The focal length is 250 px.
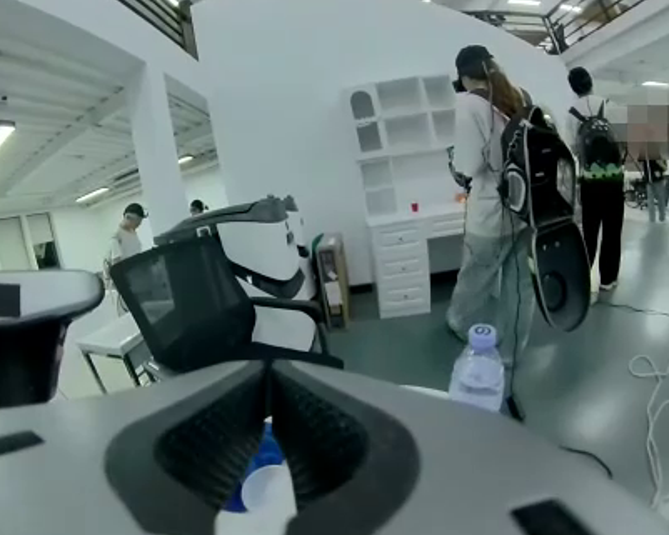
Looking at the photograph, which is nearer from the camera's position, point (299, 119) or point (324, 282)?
point (324, 282)

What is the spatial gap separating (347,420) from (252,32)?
300.8 centimetres

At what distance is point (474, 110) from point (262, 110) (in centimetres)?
186.3

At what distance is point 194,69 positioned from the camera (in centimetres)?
174.3

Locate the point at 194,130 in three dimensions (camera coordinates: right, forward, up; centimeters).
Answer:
(-210.7, 313.1, 214.4)

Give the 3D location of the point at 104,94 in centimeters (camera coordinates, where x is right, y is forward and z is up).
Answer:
(-216.4, 142.2, 169.9)

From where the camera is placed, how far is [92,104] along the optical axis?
1.461m

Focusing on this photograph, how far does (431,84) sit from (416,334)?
6.563 ft

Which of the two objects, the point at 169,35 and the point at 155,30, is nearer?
the point at 155,30

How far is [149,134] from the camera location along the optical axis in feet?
4.145

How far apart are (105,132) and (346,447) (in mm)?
3934

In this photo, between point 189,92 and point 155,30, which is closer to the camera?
point 155,30

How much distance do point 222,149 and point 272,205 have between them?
1.502 m

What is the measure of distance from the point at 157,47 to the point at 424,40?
7.787 ft

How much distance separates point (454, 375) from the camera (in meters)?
0.312

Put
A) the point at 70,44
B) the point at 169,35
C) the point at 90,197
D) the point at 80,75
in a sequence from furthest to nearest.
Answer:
the point at 90,197
the point at 169,35
the point at 80,75
the point at 70,44

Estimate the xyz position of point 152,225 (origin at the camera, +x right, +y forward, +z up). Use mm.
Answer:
(-1261, 1437, 275)

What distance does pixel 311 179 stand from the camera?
2226 mm

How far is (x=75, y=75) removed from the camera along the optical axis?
99.8 cm

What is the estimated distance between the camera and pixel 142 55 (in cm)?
106.8

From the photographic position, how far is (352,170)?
7.205ft

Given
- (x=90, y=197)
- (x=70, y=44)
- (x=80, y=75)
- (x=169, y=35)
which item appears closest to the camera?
(x=70, y=44)

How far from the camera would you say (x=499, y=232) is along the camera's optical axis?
45.79 inches
